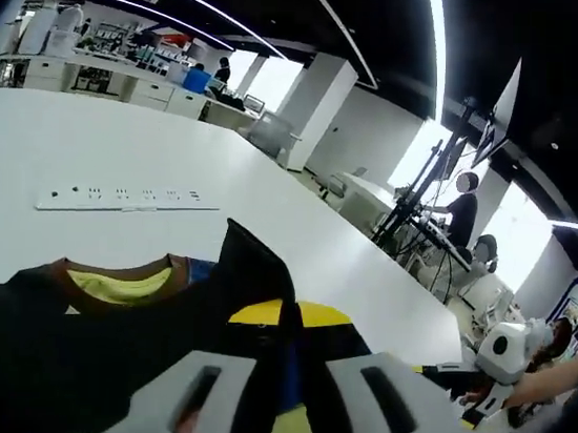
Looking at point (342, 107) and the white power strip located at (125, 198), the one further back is point (342, 107).
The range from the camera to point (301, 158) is 4.4 meters.
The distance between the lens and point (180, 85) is 1.9 meters.
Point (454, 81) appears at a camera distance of 2.1 meters.
